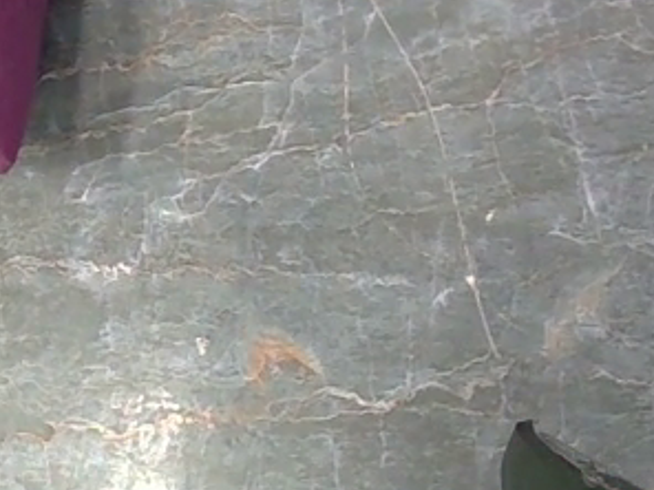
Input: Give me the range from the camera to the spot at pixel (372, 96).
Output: 26.2 centimeters
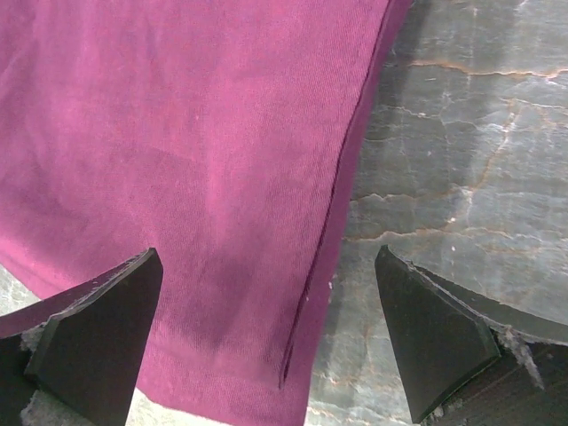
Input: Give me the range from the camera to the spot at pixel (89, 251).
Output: 18.7 centimeters
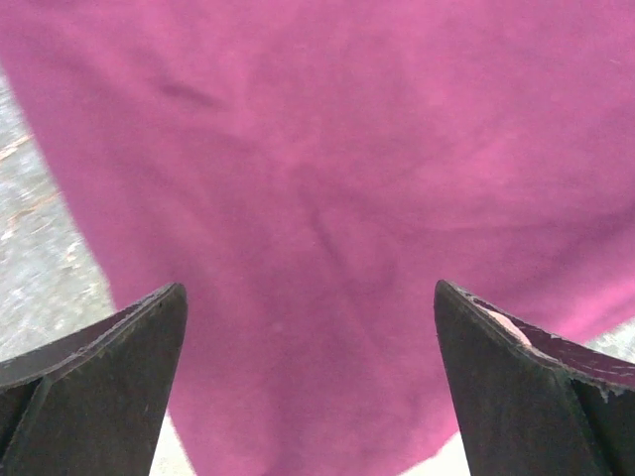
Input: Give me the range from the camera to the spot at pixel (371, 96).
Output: 22.7 centimeters
